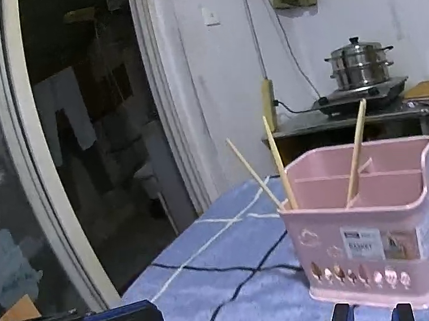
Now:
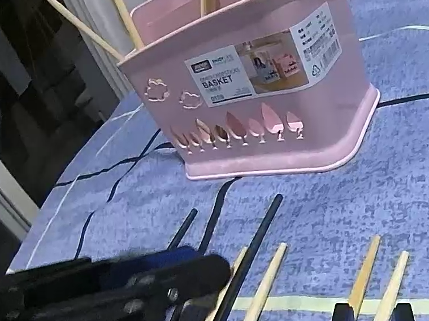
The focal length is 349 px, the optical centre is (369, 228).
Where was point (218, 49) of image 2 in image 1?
[367, 229]
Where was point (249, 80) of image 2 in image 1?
[383, 251]
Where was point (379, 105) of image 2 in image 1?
out of view
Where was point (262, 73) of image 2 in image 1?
[393, 249]
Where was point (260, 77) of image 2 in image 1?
[391, 251]
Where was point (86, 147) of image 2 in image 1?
[184, 239]
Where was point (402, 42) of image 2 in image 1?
out of view
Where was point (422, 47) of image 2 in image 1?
out of view
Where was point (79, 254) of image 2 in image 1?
out of view
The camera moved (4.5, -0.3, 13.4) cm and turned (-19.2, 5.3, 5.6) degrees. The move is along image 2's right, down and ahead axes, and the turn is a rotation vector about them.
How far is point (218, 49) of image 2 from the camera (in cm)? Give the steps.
Same point in image 1: (367, 229)
Lens distortion: too large to triangulate
Depth by eye ≈ 15.2 cm
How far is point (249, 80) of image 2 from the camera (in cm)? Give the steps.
Same point in image 1: (383, 251)
Lens distortion: too large to triangulate
Depth by eye ≈ 16.7 cm
